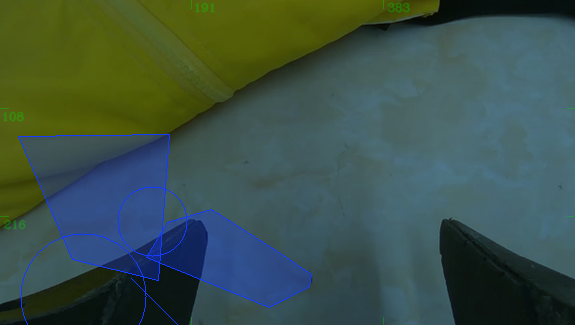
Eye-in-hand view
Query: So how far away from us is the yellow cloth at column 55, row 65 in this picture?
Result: 0.221 meters.
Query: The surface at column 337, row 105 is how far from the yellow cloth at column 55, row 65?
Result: 0.153 meters.
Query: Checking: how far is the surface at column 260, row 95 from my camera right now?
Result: 0.260 meters.
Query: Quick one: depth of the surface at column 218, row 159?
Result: 0.239 meters.
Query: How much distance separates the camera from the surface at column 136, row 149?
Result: 0.251 meters.
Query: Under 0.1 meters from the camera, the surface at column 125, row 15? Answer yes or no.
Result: No.
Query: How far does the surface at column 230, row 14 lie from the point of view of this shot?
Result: 0.216 meters.
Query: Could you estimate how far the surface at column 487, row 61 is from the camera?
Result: 0.249 meters.
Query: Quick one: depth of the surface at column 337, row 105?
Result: 0.248 meters.
